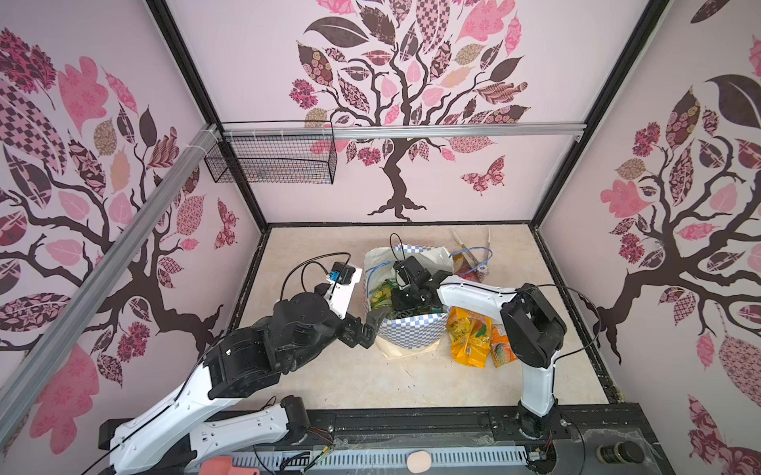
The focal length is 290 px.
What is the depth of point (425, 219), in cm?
124.8
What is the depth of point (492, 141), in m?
1.00
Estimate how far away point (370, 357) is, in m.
0.88
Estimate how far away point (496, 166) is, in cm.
109.4
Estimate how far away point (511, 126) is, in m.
0.94
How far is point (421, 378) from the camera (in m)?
0.85
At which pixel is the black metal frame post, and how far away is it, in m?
(188, 63), 0.768 m
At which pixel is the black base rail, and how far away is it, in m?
(566, 450), 0.726 m
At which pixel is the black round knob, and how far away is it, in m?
(628, 451), 0.637 m
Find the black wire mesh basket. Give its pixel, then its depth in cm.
(279, 149), 95.7 cm
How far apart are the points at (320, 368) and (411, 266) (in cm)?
42.8
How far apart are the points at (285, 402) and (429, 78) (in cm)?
94.2
